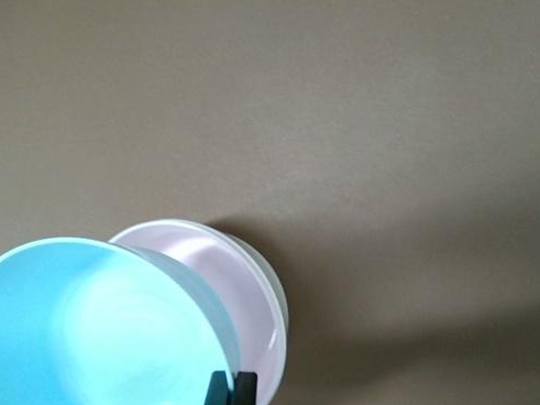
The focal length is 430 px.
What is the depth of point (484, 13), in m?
0.202
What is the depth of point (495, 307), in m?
0.215
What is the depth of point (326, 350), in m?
0.246
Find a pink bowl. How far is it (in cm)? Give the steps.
Pixel: (252, 296)
Edge pixels: (162, 220), (285, 361)
Size in the image = sqrt((285 - 162)^2 + (361 - 220)^2) = 187 px
Actual size ≈ 10.3 cm
Distance from the camera = focal length * actual size / size in the image = 430 * 10.3 / 187 = 23.7 cm
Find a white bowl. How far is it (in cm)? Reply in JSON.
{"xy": [274, 276], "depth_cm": 24.8}
